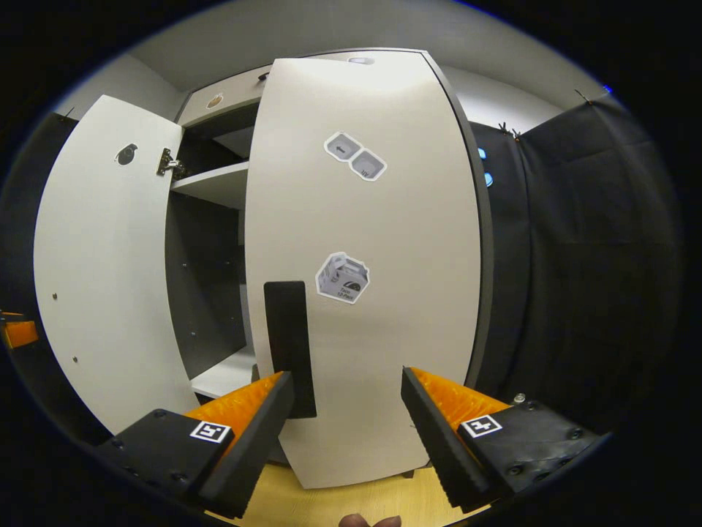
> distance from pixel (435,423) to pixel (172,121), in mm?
Close to 635 mm.
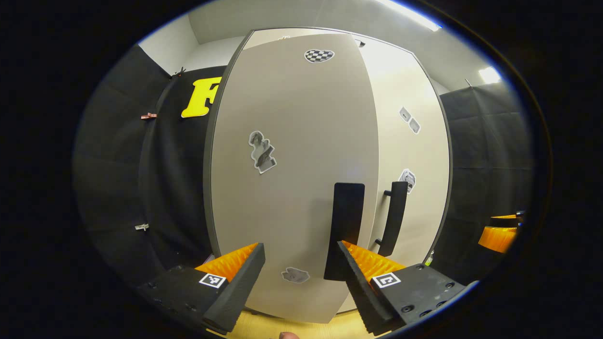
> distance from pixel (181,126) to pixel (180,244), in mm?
Close to 823 mm.
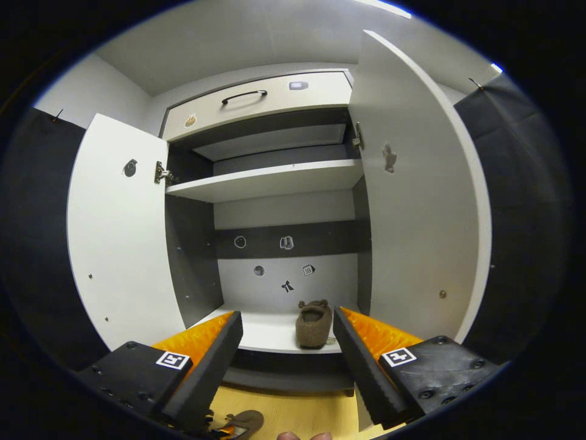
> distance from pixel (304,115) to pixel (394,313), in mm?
Close to 477 mm.
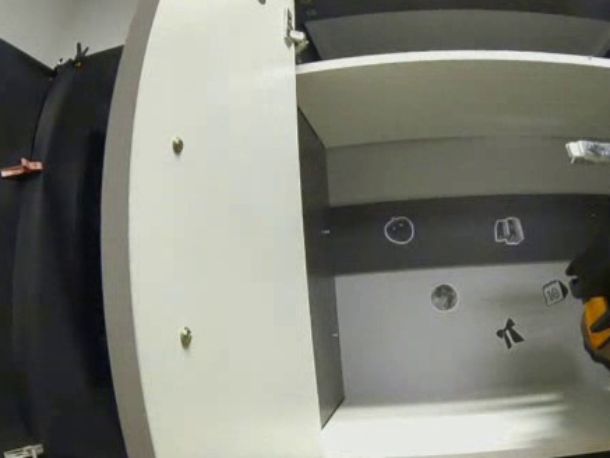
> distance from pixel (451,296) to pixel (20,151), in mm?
Close to 1083 mm.
